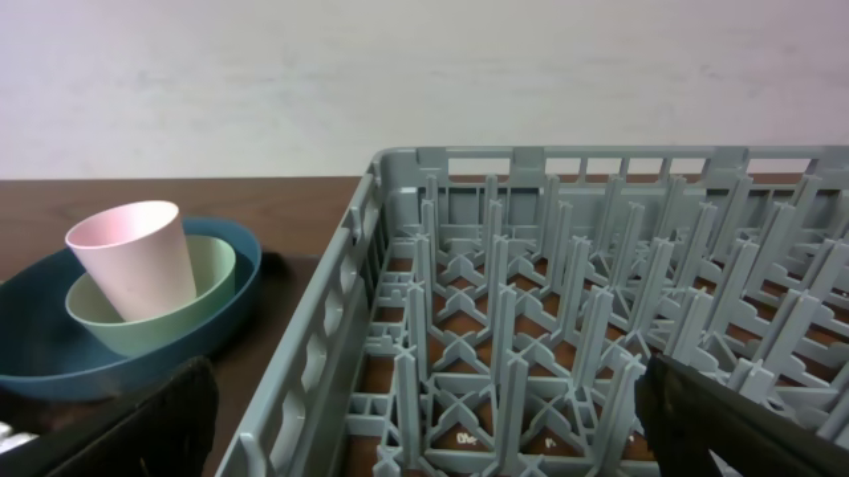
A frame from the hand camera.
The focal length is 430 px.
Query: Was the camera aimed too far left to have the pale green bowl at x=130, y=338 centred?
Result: no
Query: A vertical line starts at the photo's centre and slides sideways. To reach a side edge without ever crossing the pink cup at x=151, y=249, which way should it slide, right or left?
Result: right
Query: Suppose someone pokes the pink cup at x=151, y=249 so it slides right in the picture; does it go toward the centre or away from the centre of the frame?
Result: toward the centre
